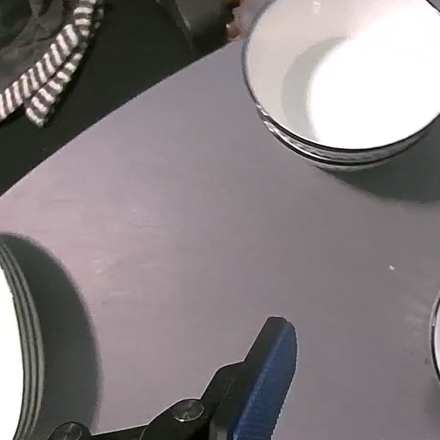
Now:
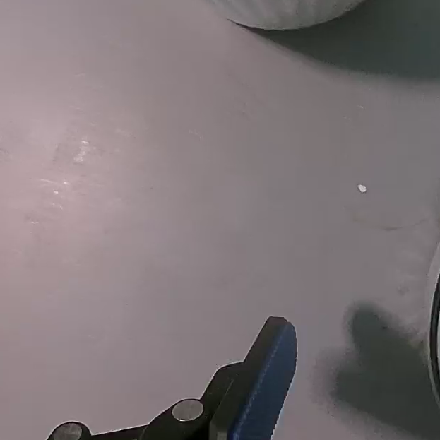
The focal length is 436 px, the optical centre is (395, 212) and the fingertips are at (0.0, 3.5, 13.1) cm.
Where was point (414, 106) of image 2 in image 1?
[421, 219]
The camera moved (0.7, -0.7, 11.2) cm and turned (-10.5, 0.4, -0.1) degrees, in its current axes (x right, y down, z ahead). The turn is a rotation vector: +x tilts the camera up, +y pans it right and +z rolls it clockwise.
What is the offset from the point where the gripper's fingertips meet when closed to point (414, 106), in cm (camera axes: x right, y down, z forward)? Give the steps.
Match in image 1: (421, 219)
Lens distortion: small
Without the rotation = (421, 219) rotated by (10.5, -0.4, 0.1) degrees = (418, 138)
Parallax in y = 138 − 106 = 32 px
Pixels from centre = 138 − 212 = -74 px
Depth = (focal length × move down − pixels from centre × move ahead) ÷ parallax = (436 × (-0.7) − (-74) × 11.2) ÷ 32 = (-305.2 − (-828.8)) ÷ 32 = 523.6 ÷ 32 = 16.4 cm
Right of the camera = (x − centre x) × depth ÷ focal length = (414 − 395) × 16.4 ÷ 436 = 0.7 cm
Down from the camera = (y − centre y) × depth ÷ focal length = (106 − 212) × 16.4 ÷ 436 = -4.0 cm
Offset = (right, down, depth) − fingertips = (0.7, -4.0, 16.4) − (0.0, 3.5, 13.1) = (0.7, -7.5, 3.3) cm
Between the fingers? no
